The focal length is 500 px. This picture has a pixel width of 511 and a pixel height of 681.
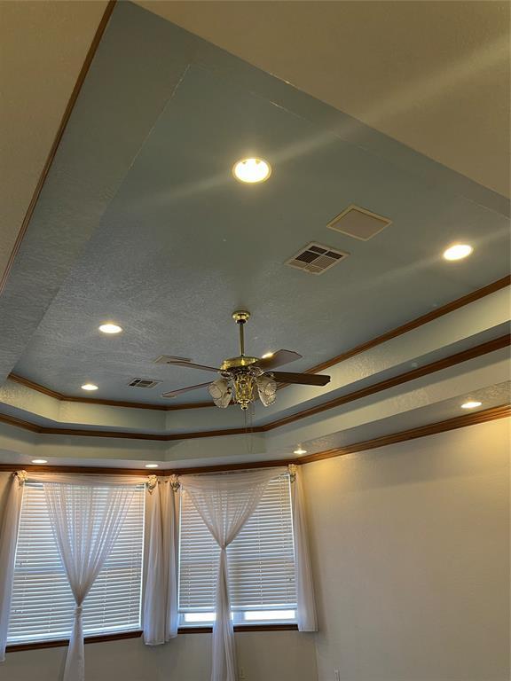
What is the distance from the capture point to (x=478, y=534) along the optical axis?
4.03 meters

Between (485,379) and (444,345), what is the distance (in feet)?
1.20

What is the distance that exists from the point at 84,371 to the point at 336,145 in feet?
9.96

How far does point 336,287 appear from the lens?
3.07m

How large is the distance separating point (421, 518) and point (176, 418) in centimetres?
262

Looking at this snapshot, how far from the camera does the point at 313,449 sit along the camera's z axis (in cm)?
532

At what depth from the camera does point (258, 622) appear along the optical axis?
18.0 feet

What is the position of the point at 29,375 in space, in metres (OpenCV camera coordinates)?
(-1.93, 0.30, 4.23)

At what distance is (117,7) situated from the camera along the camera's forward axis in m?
1.09

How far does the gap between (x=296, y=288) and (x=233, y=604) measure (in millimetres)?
4152

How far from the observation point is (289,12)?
105 centimetres

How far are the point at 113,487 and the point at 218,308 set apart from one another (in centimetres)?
350

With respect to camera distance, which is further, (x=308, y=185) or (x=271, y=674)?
(x=271, y=674)

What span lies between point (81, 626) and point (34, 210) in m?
4.97

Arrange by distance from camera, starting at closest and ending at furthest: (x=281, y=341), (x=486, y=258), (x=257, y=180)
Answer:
(x=257, y=180) < (x=486, y=258) < (x=281, y=341)

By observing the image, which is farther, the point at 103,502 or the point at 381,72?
the point at 103,502

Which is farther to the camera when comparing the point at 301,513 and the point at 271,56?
the point at 301,513

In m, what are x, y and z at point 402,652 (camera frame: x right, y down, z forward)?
(1.31, 2.78, 4.42)

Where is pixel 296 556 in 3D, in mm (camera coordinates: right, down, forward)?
(458, 2396, 5496)

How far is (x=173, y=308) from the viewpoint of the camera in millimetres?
3207

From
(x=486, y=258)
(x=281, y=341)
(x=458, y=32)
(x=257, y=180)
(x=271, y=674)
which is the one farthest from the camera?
(x=271, y=674)

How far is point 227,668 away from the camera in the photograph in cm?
519

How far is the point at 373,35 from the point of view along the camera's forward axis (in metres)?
1.11
